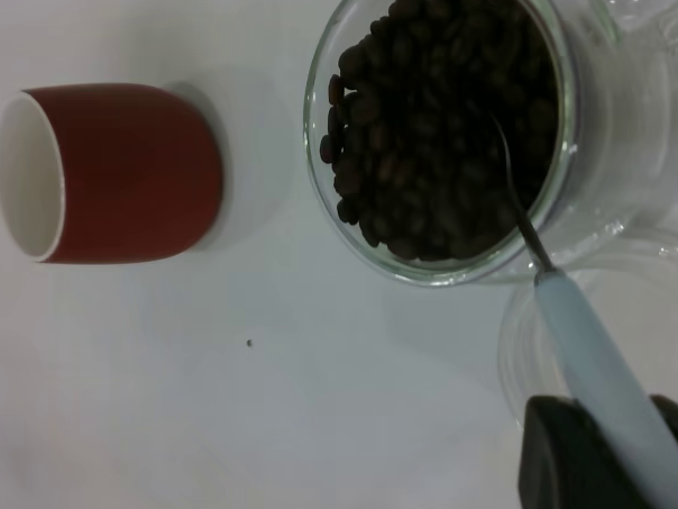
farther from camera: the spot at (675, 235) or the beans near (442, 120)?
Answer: the spot at (675, 235)
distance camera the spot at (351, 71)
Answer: approximately 20.1 cm
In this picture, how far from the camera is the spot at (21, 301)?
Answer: approximately 56.0 cm
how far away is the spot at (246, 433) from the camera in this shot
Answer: approximately 38.2 cm
